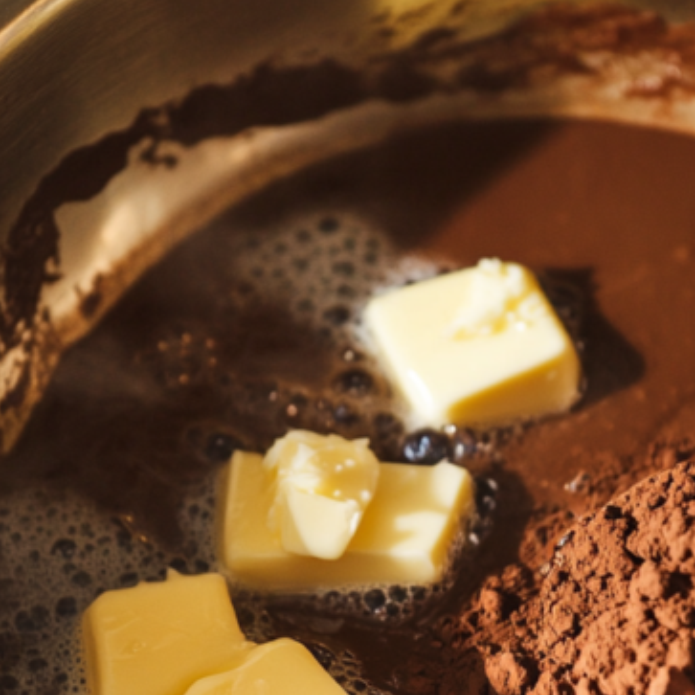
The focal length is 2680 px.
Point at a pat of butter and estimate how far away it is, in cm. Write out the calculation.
Position in the image: (374, 544)
Edge pixels: (215, 537), (460, 523)
Apparent size = √((460 - 215)² + (537 - 523)²) = 245 px
True size ≈ 4.2 cm
Depth = focal length × true size / apparent size = 2680 × 4.2 / 245 = 45.9 cm
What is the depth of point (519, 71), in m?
0.527
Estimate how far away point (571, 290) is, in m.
0.497
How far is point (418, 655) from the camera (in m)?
0.445
